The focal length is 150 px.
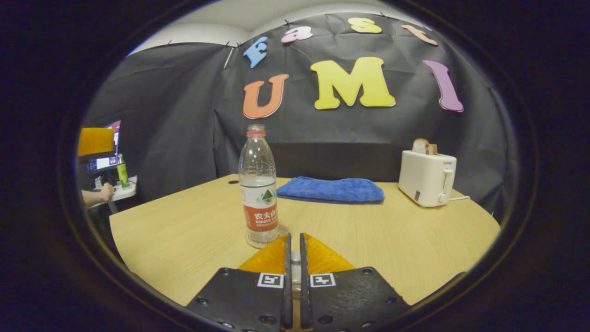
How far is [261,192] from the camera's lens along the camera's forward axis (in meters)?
0.230

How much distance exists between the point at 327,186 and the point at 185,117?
1004mm

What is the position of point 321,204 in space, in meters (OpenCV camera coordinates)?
(0.072, 0.120, 0.427)

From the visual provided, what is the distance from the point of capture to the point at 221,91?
923 millimetres

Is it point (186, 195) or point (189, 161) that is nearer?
point (186, 195)

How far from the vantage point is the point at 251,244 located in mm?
232

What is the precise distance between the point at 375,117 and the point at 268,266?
624 mm

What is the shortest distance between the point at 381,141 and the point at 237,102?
0.876m

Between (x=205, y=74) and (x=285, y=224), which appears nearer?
(x=285, y=224)

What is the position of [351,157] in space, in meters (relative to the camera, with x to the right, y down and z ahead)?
(0.226, -0.052, 0.584)

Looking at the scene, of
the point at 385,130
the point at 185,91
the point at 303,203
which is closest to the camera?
the point at 303,203

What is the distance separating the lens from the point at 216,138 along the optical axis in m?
0.903

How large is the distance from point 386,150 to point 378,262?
484 mm

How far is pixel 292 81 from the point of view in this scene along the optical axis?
65.9 centimetres

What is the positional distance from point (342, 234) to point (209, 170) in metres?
0.975

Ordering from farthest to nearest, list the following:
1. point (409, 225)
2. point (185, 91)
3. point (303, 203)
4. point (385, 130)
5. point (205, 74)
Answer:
point (205, 74) > point (185, 91) > point (385, 130) > point (303, 203) > point (409, 225)

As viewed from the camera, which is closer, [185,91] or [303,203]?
[303,203]

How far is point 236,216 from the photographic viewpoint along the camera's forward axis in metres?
0.351

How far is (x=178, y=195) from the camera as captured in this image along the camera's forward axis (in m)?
0.503

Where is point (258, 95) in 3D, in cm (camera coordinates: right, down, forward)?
(-22.6, -49.2, 76.0)

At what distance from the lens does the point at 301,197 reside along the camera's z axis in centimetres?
47.4

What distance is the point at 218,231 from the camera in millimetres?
272

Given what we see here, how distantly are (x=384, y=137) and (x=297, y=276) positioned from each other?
0.592 metres
